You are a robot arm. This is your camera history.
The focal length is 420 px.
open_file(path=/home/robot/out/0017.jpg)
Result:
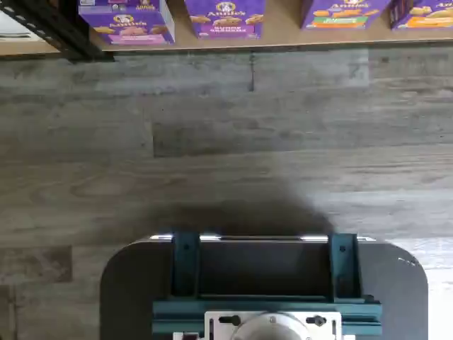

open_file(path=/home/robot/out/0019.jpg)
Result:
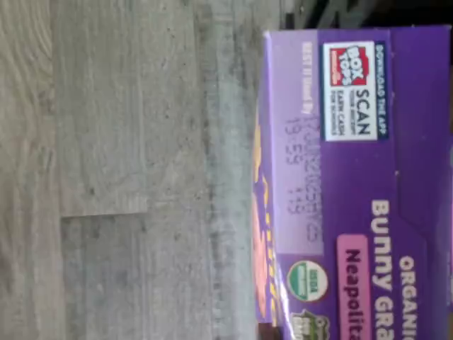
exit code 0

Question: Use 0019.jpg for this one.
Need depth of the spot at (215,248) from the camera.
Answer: roughly 0.419 m

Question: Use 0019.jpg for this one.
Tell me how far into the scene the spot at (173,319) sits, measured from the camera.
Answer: roughly 0.416 m

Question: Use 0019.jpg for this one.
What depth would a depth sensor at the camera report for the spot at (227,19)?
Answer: roughly 0.425 m

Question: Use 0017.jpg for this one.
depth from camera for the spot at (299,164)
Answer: roughly 0.984 m

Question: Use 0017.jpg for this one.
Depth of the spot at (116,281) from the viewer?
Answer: roughly 0.659 m

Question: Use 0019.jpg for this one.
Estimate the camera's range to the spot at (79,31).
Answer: roughly 0.425 m

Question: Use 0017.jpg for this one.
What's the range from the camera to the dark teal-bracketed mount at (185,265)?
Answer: roughly 0.634 m

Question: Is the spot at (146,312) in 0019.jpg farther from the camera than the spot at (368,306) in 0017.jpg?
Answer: no

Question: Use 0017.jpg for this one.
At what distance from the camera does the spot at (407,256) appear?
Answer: roughly 0.661 m

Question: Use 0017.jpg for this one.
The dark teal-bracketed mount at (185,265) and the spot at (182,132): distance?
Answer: roughly 0.432 m

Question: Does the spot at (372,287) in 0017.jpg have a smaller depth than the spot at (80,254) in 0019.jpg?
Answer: no

